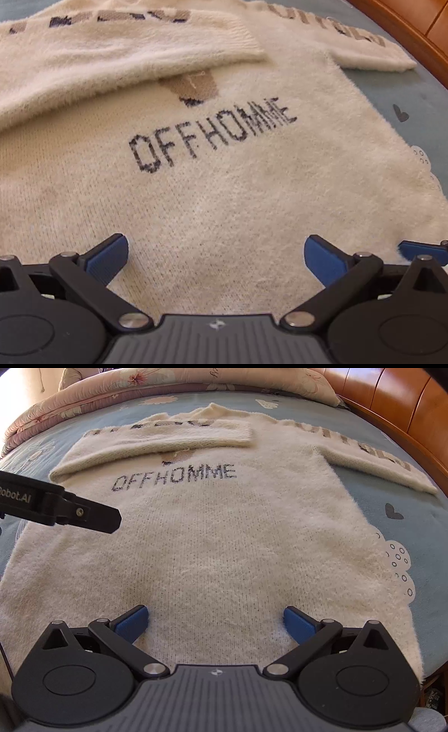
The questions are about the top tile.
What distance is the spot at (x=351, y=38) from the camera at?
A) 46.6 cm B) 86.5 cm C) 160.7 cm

A)

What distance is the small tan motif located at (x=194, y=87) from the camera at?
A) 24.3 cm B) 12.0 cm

A)

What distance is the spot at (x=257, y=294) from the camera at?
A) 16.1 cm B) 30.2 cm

A)

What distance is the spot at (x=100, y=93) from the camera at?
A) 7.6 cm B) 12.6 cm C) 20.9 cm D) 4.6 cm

C)

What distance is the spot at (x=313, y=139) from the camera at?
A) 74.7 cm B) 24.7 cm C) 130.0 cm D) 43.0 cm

B)

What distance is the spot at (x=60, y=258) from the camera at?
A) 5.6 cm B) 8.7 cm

B)

